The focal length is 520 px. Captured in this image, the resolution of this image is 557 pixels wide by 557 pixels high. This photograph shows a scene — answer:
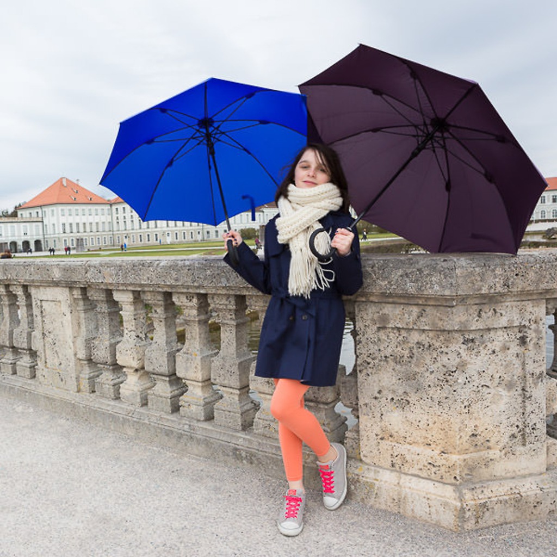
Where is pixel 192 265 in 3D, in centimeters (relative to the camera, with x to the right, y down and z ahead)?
(-52, -8, 318)

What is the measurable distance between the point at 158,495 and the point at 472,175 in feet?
7.73

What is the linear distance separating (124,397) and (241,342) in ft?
3.86

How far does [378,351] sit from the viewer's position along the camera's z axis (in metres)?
2.62

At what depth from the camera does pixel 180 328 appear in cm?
1445

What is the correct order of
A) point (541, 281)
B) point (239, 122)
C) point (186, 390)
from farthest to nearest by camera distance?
point (186, 390) → point (239, 122) → point (541, 281)

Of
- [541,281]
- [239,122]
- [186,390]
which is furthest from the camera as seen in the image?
[186,390]

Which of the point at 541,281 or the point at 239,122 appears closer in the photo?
the point at 541,281

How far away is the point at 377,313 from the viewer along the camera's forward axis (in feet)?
8.48

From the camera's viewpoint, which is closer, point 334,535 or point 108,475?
point 334,535

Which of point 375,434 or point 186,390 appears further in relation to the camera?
point 186,390

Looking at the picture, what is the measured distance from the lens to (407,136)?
2576mm

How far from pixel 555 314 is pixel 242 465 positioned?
1954 mm

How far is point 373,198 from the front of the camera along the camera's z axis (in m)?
2.74

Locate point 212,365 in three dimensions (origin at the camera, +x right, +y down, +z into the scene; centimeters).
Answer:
(-42, 55, 330)

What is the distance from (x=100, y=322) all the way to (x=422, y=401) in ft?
8.18

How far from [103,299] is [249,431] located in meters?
1.49

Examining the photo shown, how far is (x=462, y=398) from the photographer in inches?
95.7

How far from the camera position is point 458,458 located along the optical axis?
96.9 inches

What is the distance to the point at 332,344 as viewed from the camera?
252 centimetres

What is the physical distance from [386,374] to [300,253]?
76 centimetres

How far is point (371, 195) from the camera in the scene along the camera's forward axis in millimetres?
2801

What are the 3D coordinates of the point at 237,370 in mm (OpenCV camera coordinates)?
(-254, 567, 3207)
